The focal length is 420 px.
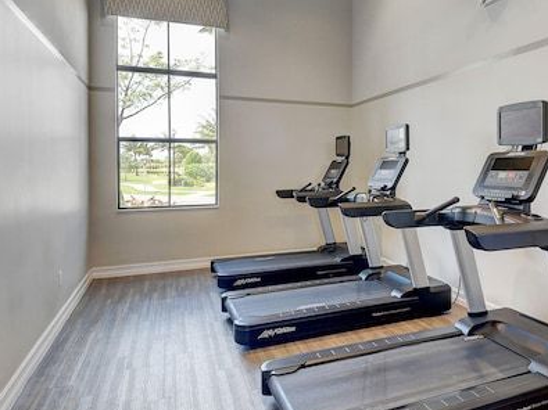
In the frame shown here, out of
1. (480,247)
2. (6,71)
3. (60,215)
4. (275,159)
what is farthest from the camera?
(275,159)

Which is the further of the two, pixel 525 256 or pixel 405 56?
pixel 405 56

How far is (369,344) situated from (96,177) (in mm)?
3974

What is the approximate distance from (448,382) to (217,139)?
433 centimetres

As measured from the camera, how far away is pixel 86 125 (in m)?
5.15

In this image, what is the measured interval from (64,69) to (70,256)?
1.72m

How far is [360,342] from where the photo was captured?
121 inches

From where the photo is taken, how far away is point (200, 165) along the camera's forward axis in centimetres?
578

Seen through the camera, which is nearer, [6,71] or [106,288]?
[6,71]

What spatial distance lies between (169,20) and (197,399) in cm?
458

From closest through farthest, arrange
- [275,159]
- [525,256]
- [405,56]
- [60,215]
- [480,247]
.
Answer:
[480,247]
[525,256]
[60,215]
[405,56]
[275,159]

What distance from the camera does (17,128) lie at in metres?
2.74

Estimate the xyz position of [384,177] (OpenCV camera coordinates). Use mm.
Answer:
(1101, -268, 3991)

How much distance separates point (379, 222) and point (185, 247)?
2.60 m

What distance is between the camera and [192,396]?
2.65 meters

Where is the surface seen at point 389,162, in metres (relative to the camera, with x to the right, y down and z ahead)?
(1.17, -0.43, 4.08)

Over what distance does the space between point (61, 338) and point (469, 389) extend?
3053 millimetres

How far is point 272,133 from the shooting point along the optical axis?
595 cm

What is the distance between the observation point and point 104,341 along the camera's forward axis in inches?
140

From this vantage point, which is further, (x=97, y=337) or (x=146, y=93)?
(x=146, y=93)

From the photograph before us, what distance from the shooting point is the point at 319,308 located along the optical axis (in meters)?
3.56

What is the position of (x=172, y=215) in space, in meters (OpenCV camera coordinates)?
(-1.28, 0.12, 5.69)

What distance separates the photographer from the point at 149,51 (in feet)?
18.2
